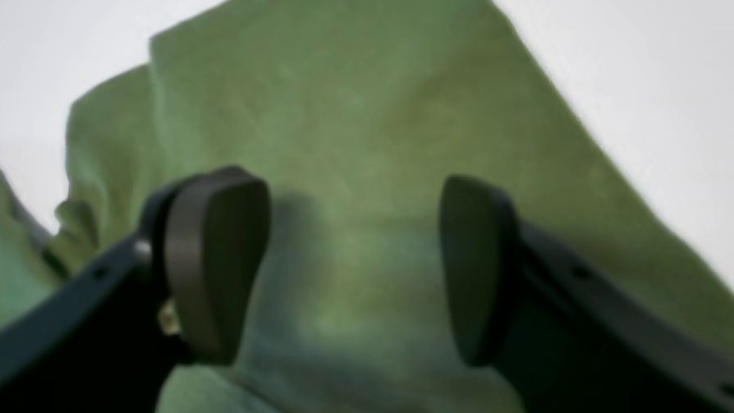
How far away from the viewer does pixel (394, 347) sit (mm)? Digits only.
129
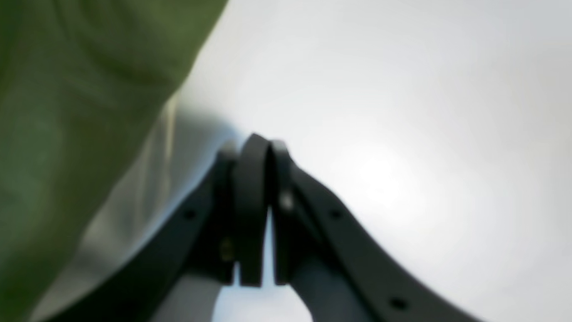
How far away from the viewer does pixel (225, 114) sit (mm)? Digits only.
167
